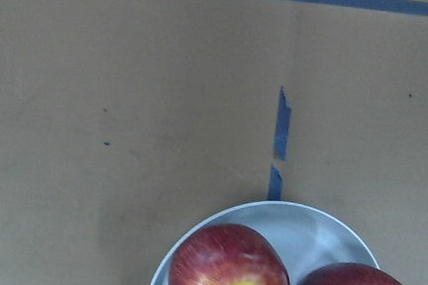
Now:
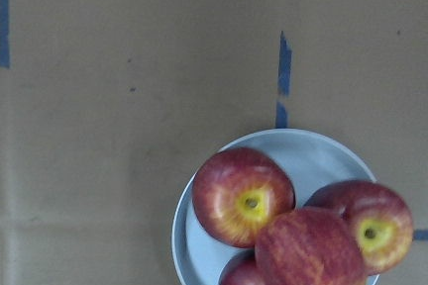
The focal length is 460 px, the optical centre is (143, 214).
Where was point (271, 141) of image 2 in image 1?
[264, 211]
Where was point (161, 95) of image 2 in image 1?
[139, 152]
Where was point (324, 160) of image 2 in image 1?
[321, 237]
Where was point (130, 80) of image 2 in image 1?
[103, 133]
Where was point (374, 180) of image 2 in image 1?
[376, 264]
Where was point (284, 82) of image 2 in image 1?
[280, 146]
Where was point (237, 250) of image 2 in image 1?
out of view
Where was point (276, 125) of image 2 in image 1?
[269, 192]
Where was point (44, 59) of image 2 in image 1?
[2, 103]
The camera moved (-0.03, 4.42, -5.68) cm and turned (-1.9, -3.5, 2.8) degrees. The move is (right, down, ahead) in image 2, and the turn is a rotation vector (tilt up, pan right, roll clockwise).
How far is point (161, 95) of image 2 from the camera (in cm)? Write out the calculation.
Match in image 1: (139, 152)
Lens distortion: small
Without the rotation = (139, 152) rotated by (1.9, 3.5, -2.8) degrees = (164, 136)
Shift in y = 136 - 95 = 41 px
Pixels from centre = 136 - 214 = -78 px
Depth = (focal length * move down - pixels from centre * move ahead) / shift = (460 * 4.42 - (-78) * (-5.68)) / 41 = (2033.2 - 443.04) / 41 = 1590.16 / 41 = 38.8 cm
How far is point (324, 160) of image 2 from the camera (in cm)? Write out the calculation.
Match in image 1: (321, 237)
Lens distortion: small
Without the rotation = (321, 237) rotated by (1.9, 3.5, -2.8) degrees = (355, 212)
Shift in y = 212 - 160 = 52 px
Pixels from centre = 212 - 214 = -2 px
Depth = (focal length * move down - pixels from centre * move ahead) / shift = (460 * 4.42 - (-2) * (-5.68)) / 52 = (2033.2 - 11.36) / 52 = 2021.84 / 52 = 38.9 cm
